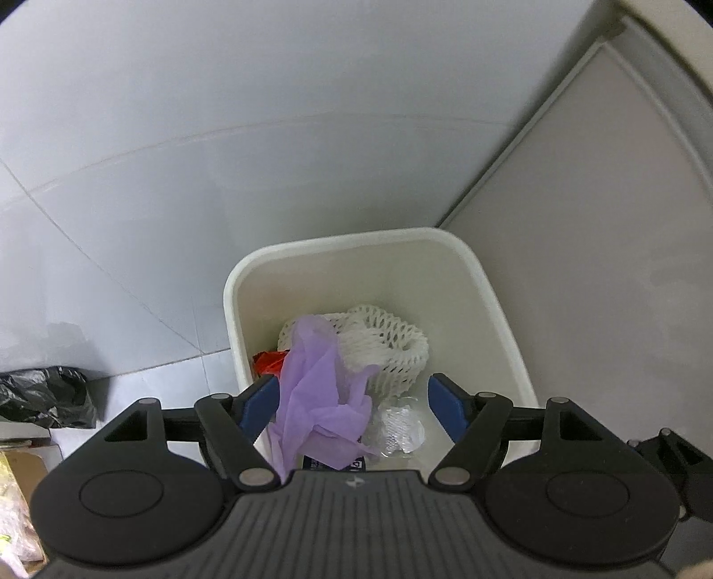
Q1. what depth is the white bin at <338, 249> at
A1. 10.0 inches or so.

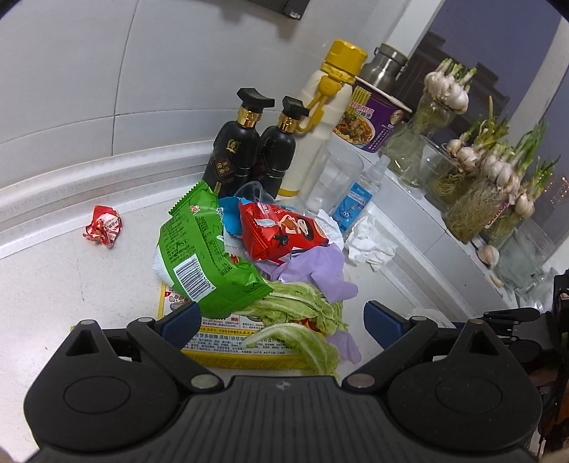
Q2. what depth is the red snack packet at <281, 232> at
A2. 9.0 inches or so.

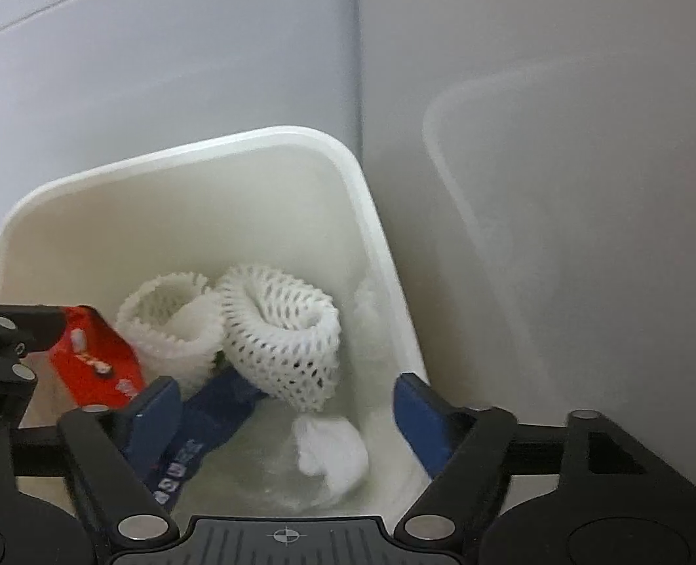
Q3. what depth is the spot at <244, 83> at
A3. 9.2 inches or so.

